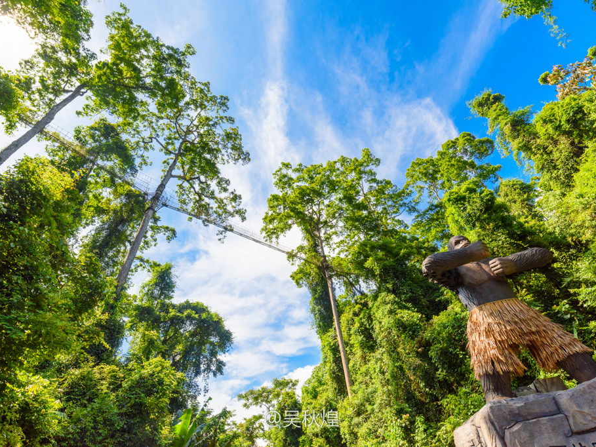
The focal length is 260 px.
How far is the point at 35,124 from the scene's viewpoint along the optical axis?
8.15 meters

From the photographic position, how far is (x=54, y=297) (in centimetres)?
351

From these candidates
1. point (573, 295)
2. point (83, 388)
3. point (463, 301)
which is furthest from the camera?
point (83, 388)

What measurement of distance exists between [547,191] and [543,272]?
5114mm

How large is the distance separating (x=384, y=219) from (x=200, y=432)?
1456 centimetres

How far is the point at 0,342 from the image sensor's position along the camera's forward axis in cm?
297

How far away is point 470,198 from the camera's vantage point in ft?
22.5

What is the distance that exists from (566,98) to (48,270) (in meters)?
13.1

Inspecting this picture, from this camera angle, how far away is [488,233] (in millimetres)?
6098

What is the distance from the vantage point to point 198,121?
12811 millimetres

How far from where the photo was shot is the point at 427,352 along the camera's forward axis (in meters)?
6.60

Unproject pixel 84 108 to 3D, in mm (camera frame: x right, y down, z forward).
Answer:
(-8983, -4851, 11078)

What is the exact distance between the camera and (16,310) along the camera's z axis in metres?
3.00

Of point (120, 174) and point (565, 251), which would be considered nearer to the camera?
point (565, 251)

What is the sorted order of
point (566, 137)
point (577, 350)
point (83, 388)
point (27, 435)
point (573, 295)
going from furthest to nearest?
point (566, 137) > point (83, 388) > point (573, 295) > point (27, 435) > point (577, 350)

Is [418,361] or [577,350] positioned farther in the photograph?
[418,361]

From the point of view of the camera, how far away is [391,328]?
7.54 metres

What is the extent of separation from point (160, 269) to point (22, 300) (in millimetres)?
20349

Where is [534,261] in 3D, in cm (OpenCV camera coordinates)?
(272, 43, 295)

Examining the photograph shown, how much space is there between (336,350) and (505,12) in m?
12.5

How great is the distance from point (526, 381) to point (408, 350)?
7.94 ft

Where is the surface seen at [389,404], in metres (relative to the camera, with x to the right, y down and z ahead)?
(2.52, 4.92, 7.05)

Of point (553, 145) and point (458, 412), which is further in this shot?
point (553, 145)
